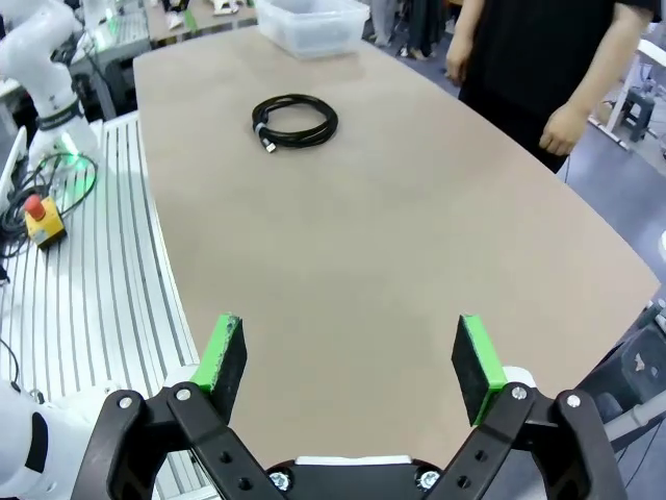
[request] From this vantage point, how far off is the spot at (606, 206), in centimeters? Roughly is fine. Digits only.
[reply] 188
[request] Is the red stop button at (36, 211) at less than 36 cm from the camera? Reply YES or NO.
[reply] NO
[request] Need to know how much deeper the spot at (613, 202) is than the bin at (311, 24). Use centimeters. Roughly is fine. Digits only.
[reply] 121
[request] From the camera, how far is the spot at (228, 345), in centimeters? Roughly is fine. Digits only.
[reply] 12
